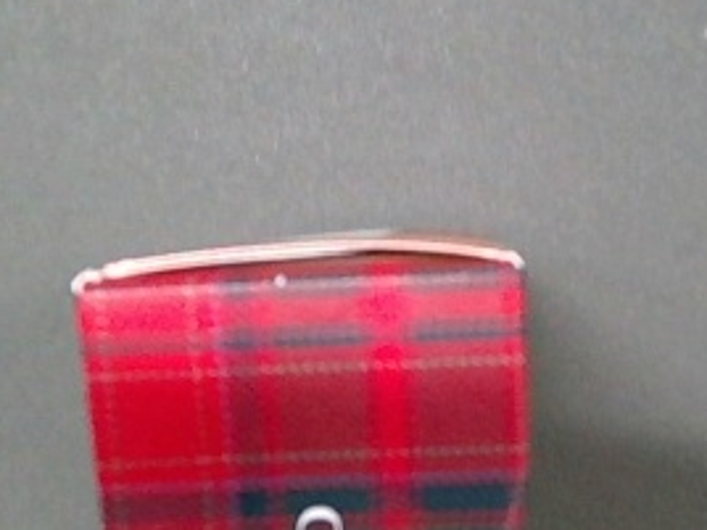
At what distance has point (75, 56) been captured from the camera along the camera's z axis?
204mm

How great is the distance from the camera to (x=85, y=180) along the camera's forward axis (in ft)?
0.67

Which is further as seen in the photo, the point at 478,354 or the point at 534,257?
the point at 534,257

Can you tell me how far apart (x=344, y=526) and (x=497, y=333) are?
0.02 m

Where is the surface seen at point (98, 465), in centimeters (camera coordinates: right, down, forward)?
(-2.3, 1.9, 9.4)

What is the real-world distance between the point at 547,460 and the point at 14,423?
107 millimetres

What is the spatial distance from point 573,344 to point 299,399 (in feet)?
0.37

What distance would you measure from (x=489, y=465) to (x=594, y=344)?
106 mm

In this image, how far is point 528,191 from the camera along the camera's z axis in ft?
0.64

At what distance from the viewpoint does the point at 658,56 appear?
19.2 centimetres

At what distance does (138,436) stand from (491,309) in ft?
0.11

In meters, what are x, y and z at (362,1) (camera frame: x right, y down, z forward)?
(0.002, -0.048, 0.198)

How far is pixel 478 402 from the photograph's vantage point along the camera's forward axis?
9.5 cm

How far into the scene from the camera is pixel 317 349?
0.312 ft

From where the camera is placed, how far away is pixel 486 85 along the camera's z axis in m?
0.20

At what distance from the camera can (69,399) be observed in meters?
0.21

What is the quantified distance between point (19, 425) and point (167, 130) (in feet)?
0.22

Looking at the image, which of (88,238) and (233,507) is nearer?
(233,507)

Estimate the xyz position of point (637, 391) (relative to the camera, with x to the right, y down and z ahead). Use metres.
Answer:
(0.055, 0.025, 0.195)

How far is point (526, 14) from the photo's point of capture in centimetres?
19.5
